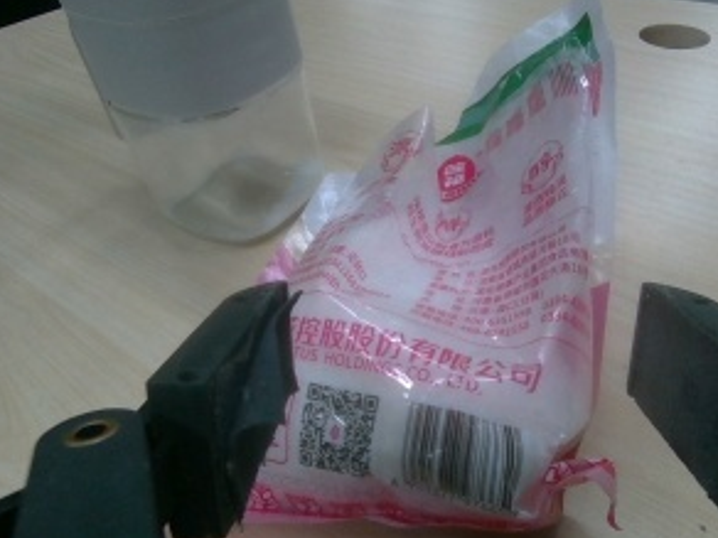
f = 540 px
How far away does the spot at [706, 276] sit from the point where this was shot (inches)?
8.1 inches

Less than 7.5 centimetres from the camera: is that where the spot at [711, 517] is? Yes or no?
No

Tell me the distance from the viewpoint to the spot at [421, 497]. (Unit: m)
0.122 metres

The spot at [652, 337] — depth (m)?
0.090 metres

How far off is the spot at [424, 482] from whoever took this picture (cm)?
12.0 centimetres

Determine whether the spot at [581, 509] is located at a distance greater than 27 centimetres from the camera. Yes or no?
No

